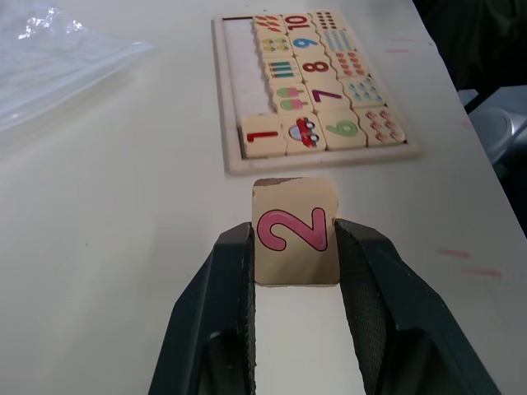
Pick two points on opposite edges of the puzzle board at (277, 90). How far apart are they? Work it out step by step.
Physical size ≈ 13.1 cm
Endpoints: (220, 96), (382, 81)
Size in the image = √((382 - 220)² + (96 - 81)²) = 163 px
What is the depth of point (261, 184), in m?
0.102
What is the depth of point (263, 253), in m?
0.094
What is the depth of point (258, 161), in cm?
20.6
